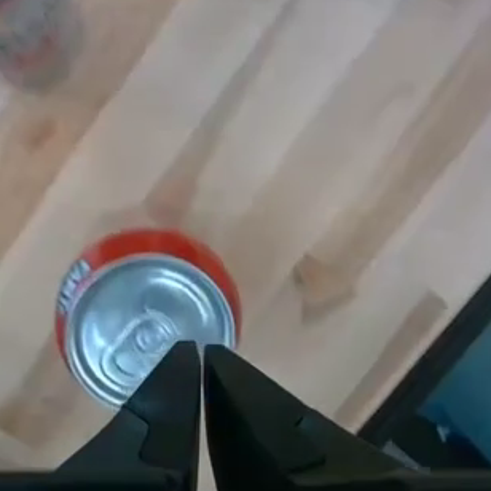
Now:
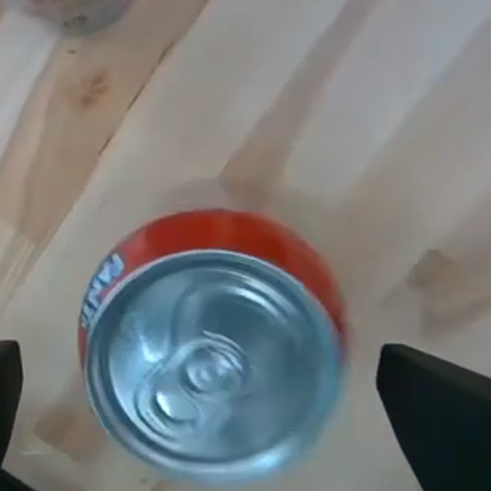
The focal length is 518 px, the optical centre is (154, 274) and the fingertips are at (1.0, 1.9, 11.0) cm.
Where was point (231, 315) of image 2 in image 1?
[164, 299]
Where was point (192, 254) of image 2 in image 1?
[135, 257]
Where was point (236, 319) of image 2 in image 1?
[167, 302]
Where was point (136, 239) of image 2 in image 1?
[93, 249]
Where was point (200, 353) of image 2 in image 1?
[144, 324]
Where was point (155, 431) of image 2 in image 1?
[114, 382]
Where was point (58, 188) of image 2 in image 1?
[12, 213]
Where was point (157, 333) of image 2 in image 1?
[113, 314]
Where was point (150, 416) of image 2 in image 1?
[110, 371]
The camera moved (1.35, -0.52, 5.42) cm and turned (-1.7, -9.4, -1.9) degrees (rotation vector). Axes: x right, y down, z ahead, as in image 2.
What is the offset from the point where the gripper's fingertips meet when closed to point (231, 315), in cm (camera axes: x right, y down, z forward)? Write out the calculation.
Same point in image 1: (164, 299)
Lens distortion: small
With the camera's turn undone = (164, 299) rotated by (1.7, 9.4, 1.9) degrees = (249, 286)
Parallax in y = 286 - 315 = -29 px
Pixels from centre = 286 - 274 = 12 px
Depth = (focal length × move down - pixels from centre × move ahead) / parallax = (518 × (-0.52) - 12 × 5.42) / (-29) = (-269.36 - 65.04) / (-29) = -334.4 / (-29) = 11.5 cm
Right of the camera = (x - centre x) × depth / focal length = (231 - 154) × 11.5 / 518 = 1.7 cm
Down from the camera = (y - centre y) × depth / focal length = (315 - 274) × 11.5 / 518 = 0.9 cm
Offset = (right, down, depth) - fingertips = (1.7, 0.9, 11.5) - (1.0, 1.9, 11.0) = (0.7, -1.0, 0.5) cm
Between the fingers? maybe
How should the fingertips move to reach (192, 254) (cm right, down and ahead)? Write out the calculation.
Same point in image 1: (135, 257)
Lens distortion: small
With the camera's turn undone = (135, 257) rotated by (1.7, 9.4, 1.9) degrees = (221, 242)
Parallax in x = 221 - 192 = 29 px
Pixels from centre = 221 - 154 = 67 px
Depth = (focal length × move right - pixels from centre × move ahead) / parallax = (518 × 1.35 - 67 × 5.42) / 29 = (699.3 - 363.14) / 29 = 336.16 / 29 = 11.6 cm
Right of the camera = (x - centre x) × depth / focal length = (192 - 154) × 11.6 / 518 = 0.9 cm
Down from the camera = (y - centre y) × depth / focal length = (254 - 274) × 11.6 / 518 = -0.4 cm
Offset = (right, down, depth) - fingertips = (0.9, -0.4, 11.6) - (1.0, 1.9, 11.0) = (-0.1, -2.3, 0.6) cm
Between the fingers? no
